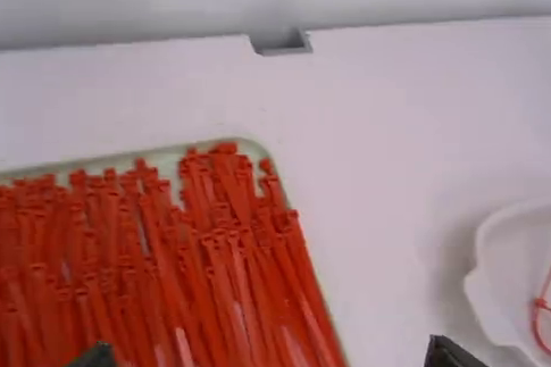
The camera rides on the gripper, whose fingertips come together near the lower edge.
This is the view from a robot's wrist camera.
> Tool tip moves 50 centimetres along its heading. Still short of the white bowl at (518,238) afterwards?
No.
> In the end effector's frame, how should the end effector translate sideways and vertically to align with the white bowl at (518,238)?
23.8 centimetres to the right, then 14.5 centimetres down.
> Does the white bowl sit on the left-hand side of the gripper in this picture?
No.
